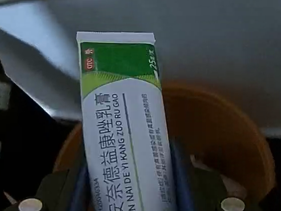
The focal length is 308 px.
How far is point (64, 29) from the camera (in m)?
0.32
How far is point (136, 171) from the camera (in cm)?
10.3
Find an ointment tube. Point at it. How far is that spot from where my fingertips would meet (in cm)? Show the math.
Where the fingertips would meet: at (135, 159), depth ~ 12.9 cm
Ointment tube: at (130, 162), depth ~ 10.5 cm
Ahead = object depth - fingertip depth = 10.5 - 12.9 = -2.4 cm
Right of the fingertips ~ -0.2 cm
Down from the fingertips ~ -0.6 cm
Straight-line distance = sqrt(ahead**2 + right**2 + down**2) = sqrt((-2.4)**2 + (-0.2)**2 + (-0.6)**2) = 2.5 cm
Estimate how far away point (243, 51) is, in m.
0.28
